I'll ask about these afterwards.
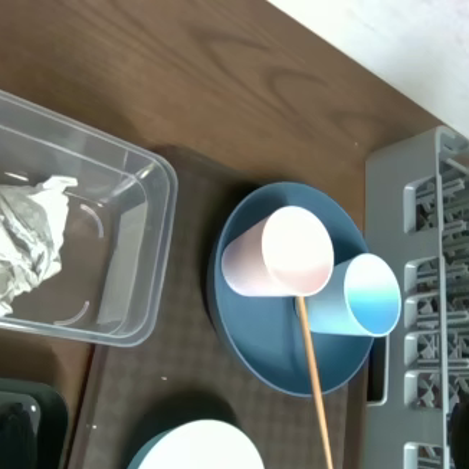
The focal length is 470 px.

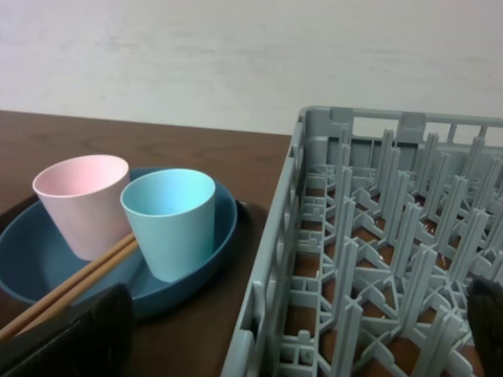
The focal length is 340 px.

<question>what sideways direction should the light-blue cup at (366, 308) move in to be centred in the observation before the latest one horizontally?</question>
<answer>left</answer>
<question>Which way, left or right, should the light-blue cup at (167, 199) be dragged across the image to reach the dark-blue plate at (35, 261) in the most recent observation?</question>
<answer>left</answer>
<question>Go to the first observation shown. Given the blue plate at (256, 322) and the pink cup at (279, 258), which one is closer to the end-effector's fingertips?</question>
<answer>the pink cup</answer>
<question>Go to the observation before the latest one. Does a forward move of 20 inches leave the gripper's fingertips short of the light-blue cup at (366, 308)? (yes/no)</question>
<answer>no</answer>
